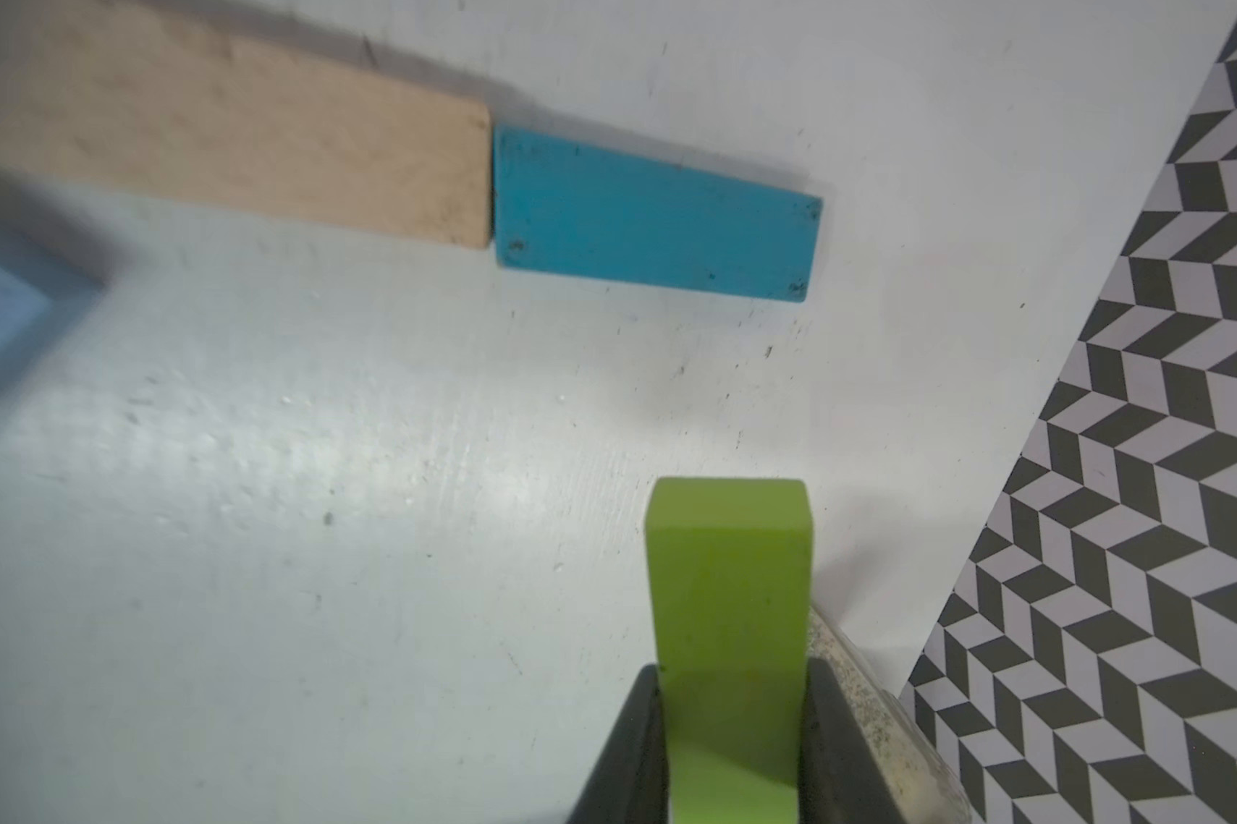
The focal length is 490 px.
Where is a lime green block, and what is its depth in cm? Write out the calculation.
Location: (715, 668)
Edge pixels: (657, 655), (805, 655)
Span in the image = 805 − 657 = 148 px
Real span ≈ 2.2 cm
Distance from the camera = focal length × real span / span in the image = 490 × 2.2 / 148 = 7.3 cm
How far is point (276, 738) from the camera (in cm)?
14.6
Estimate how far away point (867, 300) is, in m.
0.184
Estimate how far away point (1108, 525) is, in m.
0.277
